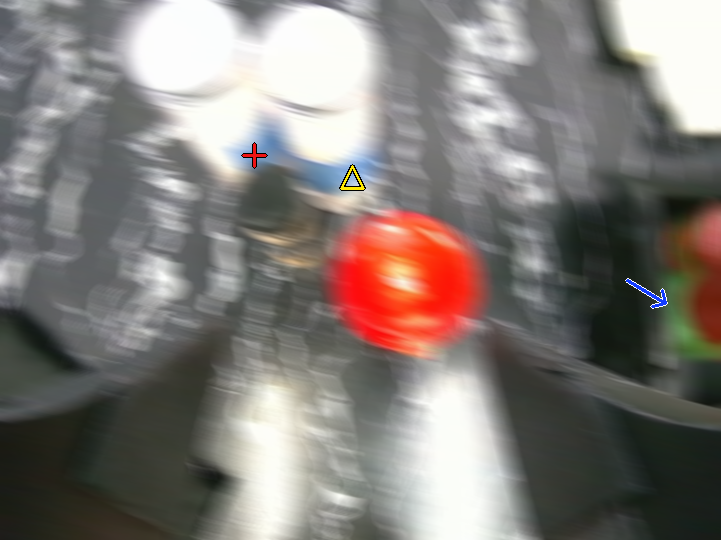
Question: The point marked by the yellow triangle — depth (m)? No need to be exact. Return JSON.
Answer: {"result_m": 0.29}

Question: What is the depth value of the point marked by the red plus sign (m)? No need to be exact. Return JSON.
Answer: {"result_m": 0.29}

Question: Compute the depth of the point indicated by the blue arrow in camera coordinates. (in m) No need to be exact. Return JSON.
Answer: {"result_m": 0.25}

